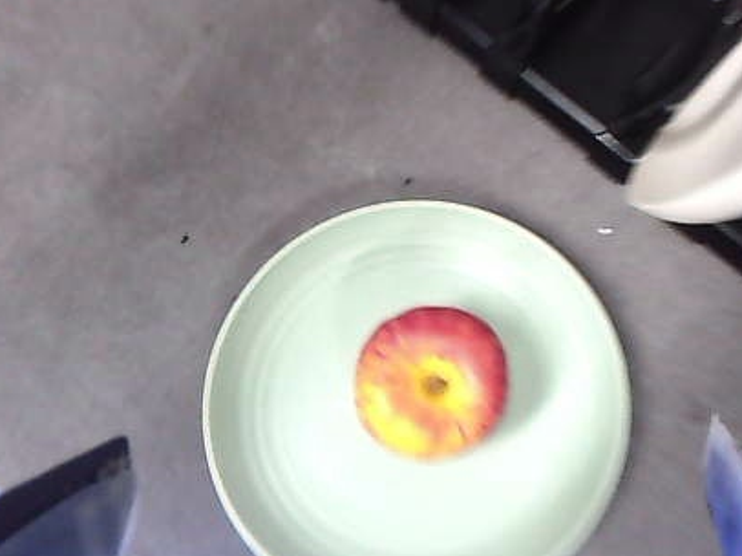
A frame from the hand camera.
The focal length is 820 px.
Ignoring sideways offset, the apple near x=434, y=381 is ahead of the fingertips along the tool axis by 19.8 cm.
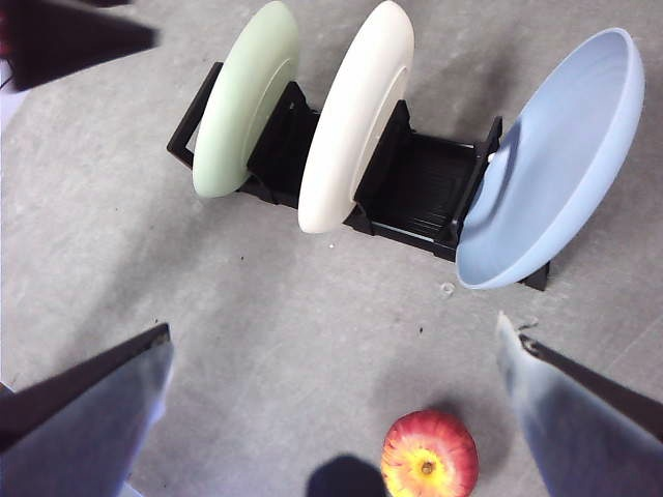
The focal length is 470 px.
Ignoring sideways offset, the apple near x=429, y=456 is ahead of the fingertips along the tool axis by 13.8 cm.
